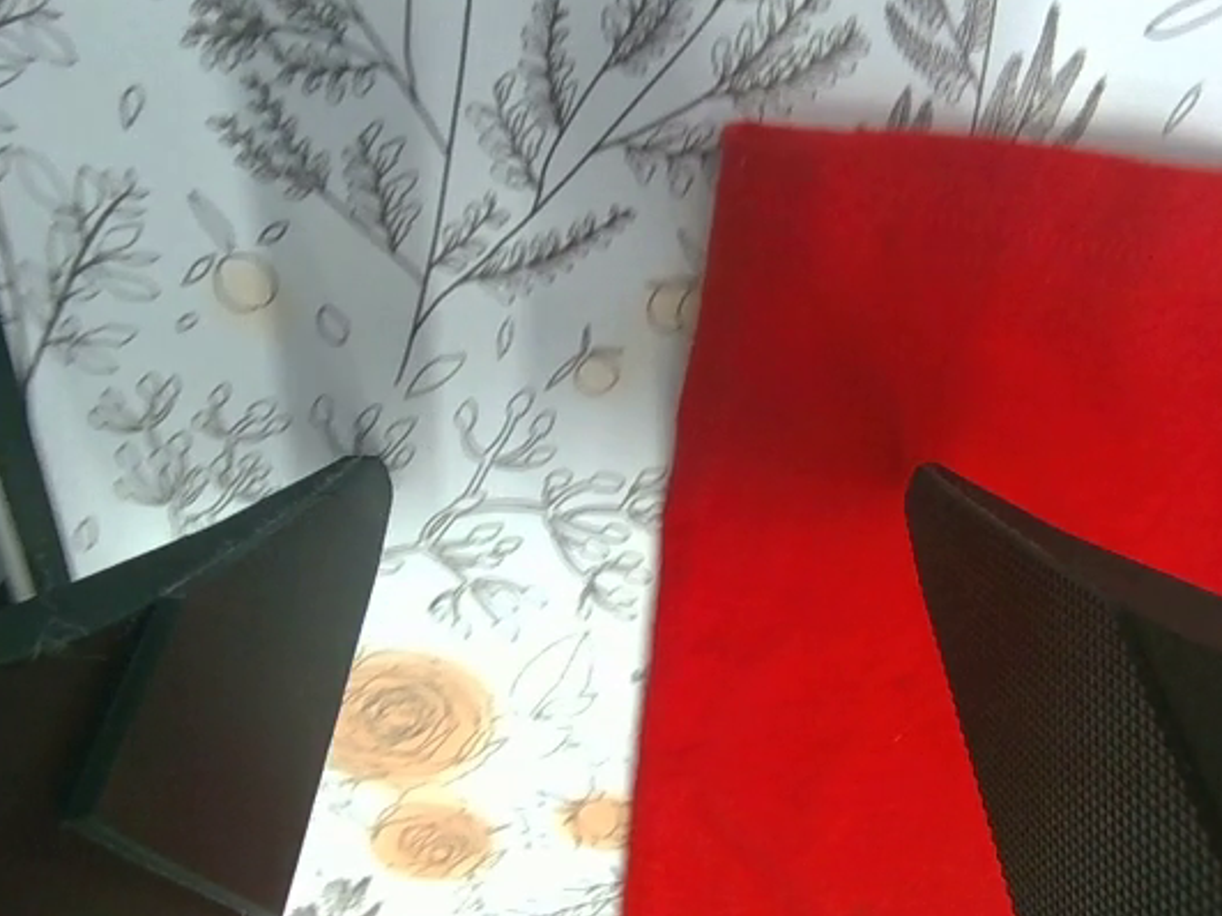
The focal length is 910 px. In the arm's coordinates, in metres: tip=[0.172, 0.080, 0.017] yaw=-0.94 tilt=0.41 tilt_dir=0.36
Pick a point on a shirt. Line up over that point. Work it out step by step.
Shirt: pixel (1034, 390)
Going straight down, the gripper lands at: (635, 464)
Offset right in the picture ≈ 0.067 m
Offset up in the picture ≈ 0.013 m
Picture right, in the arm's axes = (cos(yaw), sin(yaw)) = (cos(-0.94), sin(-0.94)) = (0.590, -0.808)
Picture up, in the arm's axes = (-sin(yaw), cos(yaw)) = (0.808, 0.590)
Move = offset right × picture right + offset up × picture up = 0.067 × (0.590, -0.808) + 0.013 × (0.808, 0.590) = (0.050, -0.046) m
Goal = tip + move = (0.172, 0.080) + (0.050, -0.046) = (0.222, 0.034) m
Distance to move = √(0.050² + (-0.046)²) = 0.068 m
Lined up already (within 0.02 m)? 0.068 ≥ 0.02, so no
